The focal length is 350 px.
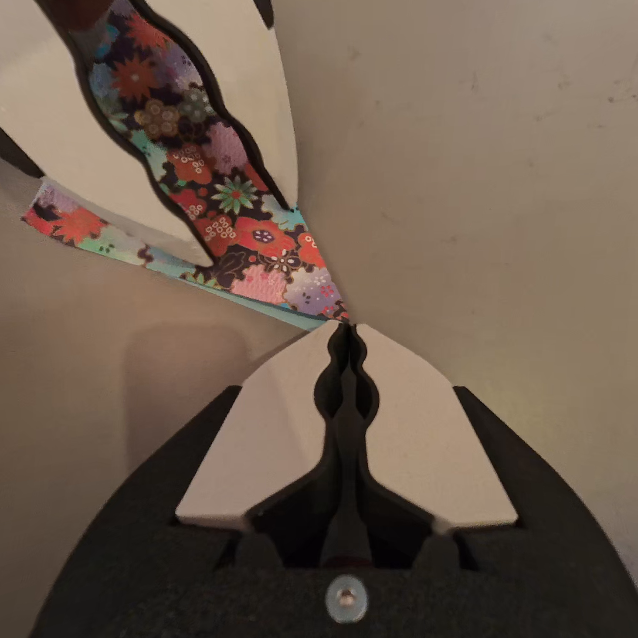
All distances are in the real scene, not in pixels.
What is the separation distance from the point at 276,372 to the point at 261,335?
0.178 ft

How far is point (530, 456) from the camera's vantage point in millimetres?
68

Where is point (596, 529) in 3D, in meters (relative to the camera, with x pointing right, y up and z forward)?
(0.049, -0.037, 0.054)

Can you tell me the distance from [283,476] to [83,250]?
0.149 meters

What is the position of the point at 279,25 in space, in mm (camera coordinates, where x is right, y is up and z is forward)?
(-16, 136, 183)

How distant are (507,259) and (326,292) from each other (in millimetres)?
80

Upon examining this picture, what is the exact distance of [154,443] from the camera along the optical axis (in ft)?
0.476

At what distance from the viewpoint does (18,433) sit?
15.1 cm

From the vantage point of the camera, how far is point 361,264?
15.4 centimetres

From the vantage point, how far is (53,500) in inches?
5.66

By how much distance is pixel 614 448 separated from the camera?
0.126 m

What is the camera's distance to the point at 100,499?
142 mm

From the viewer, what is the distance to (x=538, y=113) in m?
0.162

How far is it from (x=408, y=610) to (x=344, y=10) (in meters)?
0.230

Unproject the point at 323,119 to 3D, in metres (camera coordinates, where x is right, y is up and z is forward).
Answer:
(0.004, 0.089, 0.171)

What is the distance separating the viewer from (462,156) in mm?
161
